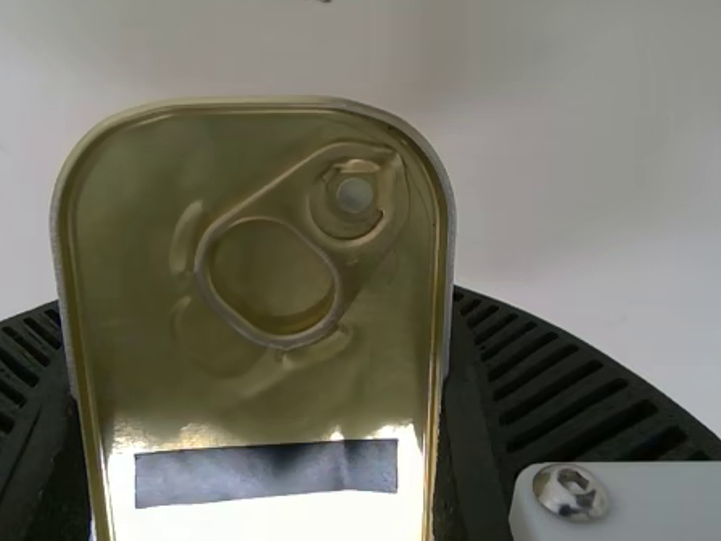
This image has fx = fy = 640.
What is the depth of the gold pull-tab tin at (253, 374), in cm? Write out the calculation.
Actual size ≈ 5.3 cm
Edge pixels: (70, 374), (446, 374)
Size in pixels = 446 - 70 = 376 px
Depth = focal length × actual size / size in pixels = 640 × 5.3 / 376 = 9.0 cm
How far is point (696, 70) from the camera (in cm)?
18.1
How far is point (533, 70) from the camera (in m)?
0.190
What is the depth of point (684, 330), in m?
0.196
